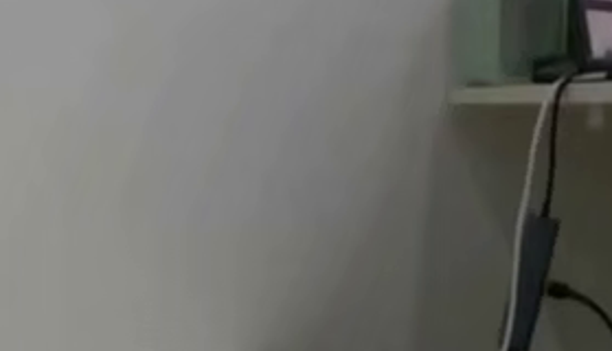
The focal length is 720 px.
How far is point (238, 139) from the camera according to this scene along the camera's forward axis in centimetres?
72.7

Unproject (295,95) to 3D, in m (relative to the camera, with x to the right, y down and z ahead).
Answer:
(-0.013, -0.082, 0.753)

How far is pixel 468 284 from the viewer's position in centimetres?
87.5

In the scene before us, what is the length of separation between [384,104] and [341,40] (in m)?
0.087

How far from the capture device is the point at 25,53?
629mm

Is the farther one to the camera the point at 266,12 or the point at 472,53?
the point at 472,53

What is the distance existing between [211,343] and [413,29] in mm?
406

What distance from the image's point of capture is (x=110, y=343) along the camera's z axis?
68.1 centimetres

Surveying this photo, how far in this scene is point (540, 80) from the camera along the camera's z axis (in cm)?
79.5

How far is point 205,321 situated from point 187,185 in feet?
0.464

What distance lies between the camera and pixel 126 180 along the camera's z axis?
26.70 inches

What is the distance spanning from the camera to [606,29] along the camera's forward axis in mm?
859

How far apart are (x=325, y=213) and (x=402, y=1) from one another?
9.74 inches

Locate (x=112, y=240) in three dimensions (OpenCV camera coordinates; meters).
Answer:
(-0.186, 0.062, 0.676)

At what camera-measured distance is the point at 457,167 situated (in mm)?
855

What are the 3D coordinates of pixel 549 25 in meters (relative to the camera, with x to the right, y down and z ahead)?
(0.270, -0.166, 0.826)

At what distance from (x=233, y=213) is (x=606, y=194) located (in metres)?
0.522

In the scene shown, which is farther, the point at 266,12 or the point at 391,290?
the point at 391,290

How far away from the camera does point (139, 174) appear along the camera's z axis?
0.683 meters

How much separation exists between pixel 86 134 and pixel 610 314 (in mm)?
736
